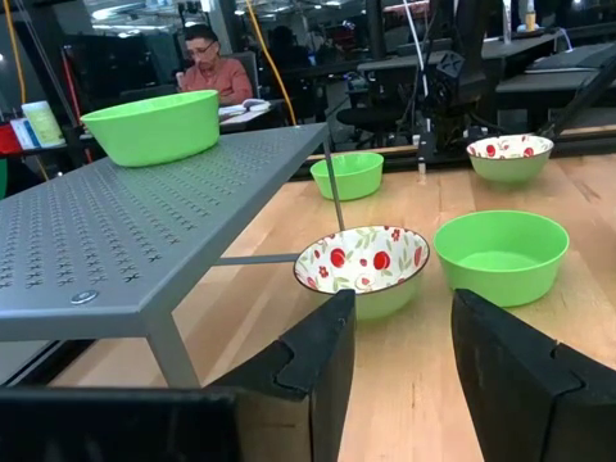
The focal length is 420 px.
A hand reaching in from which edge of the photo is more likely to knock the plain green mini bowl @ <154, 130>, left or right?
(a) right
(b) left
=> b
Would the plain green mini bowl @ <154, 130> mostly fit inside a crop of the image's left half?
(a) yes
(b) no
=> a
